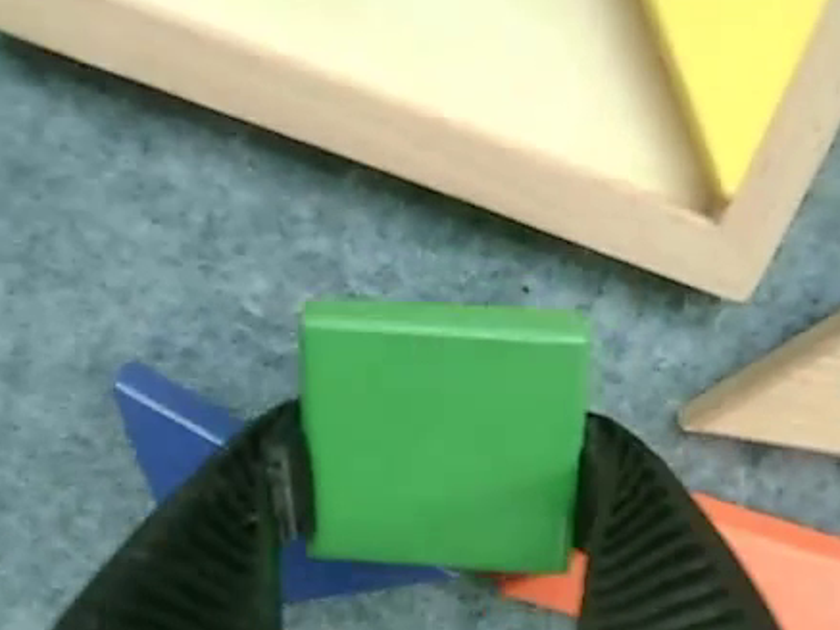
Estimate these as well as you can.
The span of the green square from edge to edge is 4 centimetres.
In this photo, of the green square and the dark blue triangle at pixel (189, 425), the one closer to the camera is the green square.
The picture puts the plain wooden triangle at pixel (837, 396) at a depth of 13 centimetres.
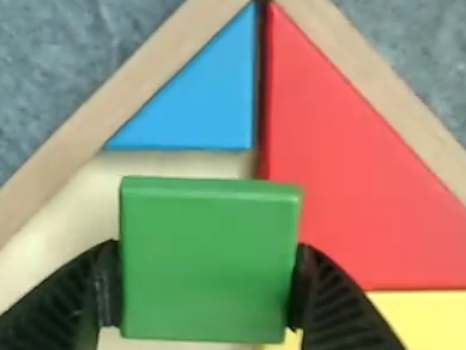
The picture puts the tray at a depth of 12 centimetres.
